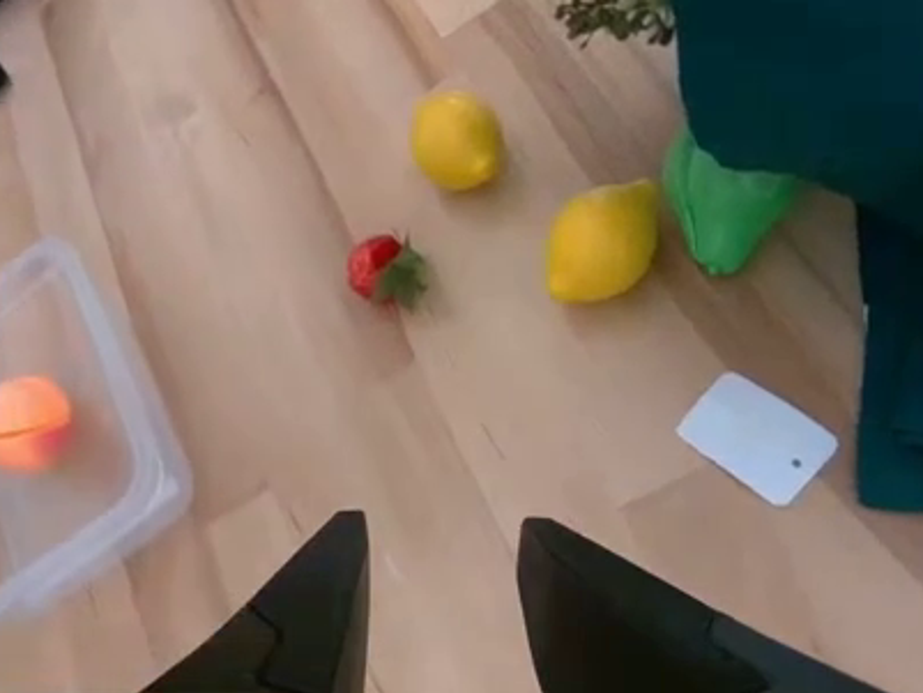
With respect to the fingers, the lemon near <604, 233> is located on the right.
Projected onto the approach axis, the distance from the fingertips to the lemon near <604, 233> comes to 21.0 centimeters.
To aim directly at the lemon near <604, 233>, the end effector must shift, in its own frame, up.
